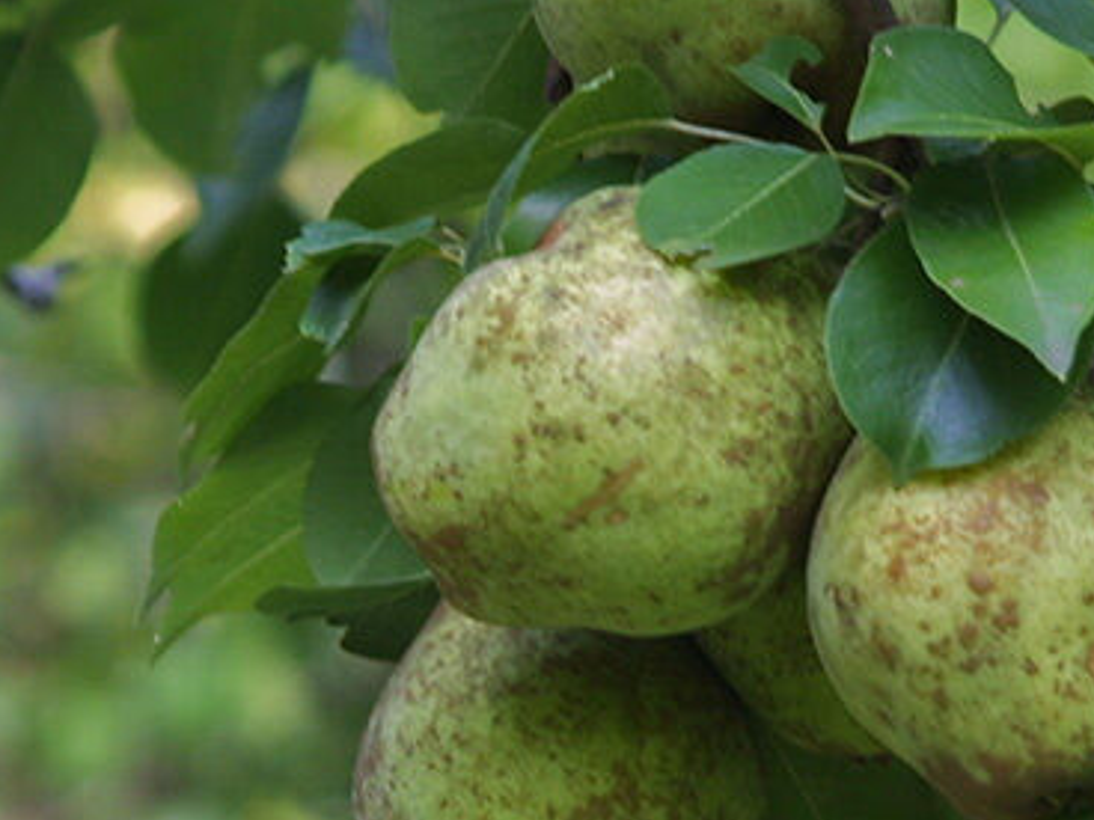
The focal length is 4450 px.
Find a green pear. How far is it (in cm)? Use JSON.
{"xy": [610, 432], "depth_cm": 67.1}
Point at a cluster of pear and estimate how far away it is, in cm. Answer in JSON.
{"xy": [973, 583], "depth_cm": 65.3}
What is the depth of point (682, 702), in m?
0.734
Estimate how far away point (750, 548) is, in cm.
68.3
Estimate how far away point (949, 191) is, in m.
0.676
